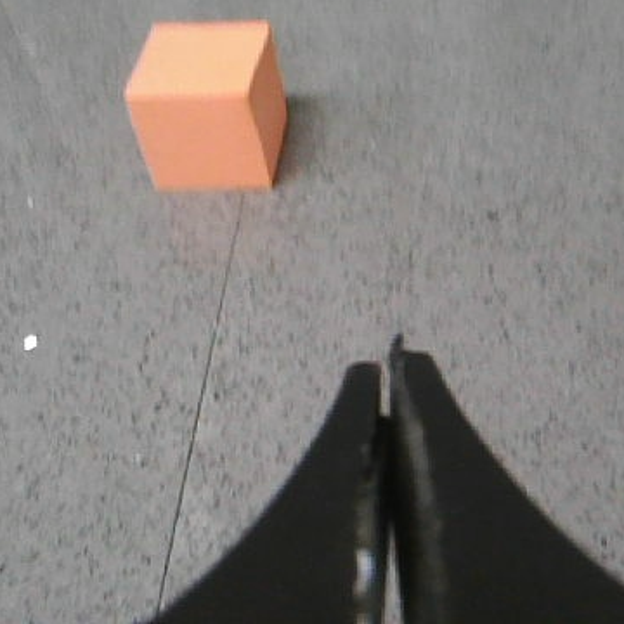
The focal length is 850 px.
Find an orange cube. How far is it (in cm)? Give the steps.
Position in the image: (207, 104)
Edges: (203, 23), (209, 189)
Size in the image = √((209 - 203)² + (189 - 23)²) = 166 px
Physical size ≈ 8.4 cm
Distance from the camera = focal length × physical size / size in the image = 850 × 8.4 / 166 = 43.0 cm
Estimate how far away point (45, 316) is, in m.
0.380
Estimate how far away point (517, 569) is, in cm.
6.7
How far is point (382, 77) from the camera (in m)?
0.495
